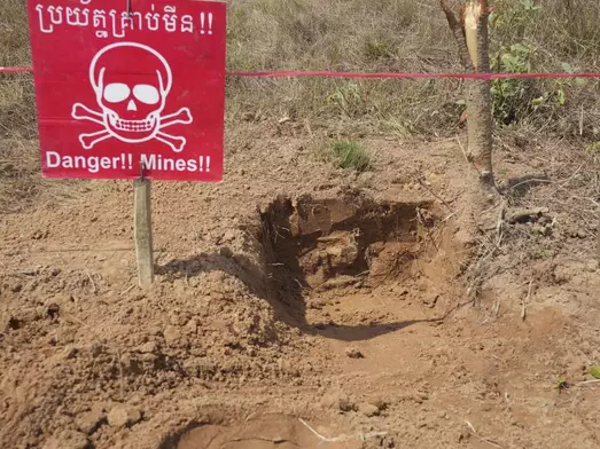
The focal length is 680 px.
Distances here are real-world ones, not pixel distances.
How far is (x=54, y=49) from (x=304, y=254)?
2.15 m

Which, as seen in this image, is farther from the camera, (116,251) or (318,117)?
(318,117)

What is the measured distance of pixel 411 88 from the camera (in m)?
5.33

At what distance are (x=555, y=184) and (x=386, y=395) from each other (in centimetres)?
197

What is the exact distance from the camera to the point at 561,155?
15.1 ft

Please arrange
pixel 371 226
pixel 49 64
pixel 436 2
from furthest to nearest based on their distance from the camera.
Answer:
pixel 436 2, pixel 371 226, pixel 49 64

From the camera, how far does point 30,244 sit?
12.0 feet

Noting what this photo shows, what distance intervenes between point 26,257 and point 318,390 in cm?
167

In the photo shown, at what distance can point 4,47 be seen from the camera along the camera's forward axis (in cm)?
623

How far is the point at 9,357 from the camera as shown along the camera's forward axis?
282 centimetres

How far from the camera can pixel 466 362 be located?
334 centimetres

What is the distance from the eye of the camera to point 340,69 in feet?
19.7

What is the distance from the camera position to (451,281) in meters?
4.02

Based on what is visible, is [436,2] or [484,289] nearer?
[484,289]

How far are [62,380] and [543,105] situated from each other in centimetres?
381

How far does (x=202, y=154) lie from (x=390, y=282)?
6.12ft

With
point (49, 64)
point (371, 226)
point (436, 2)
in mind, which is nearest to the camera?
point (49, 64)

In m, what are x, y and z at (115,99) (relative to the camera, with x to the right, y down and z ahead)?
(-0.81, -0.55, 2.98)

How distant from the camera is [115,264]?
345cm

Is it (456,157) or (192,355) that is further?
(456,157)

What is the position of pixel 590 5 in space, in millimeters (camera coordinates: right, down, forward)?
(2467, -1867, 5782)

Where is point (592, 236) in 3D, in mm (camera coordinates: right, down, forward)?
(1592, 66, 3701)

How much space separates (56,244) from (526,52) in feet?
11.3
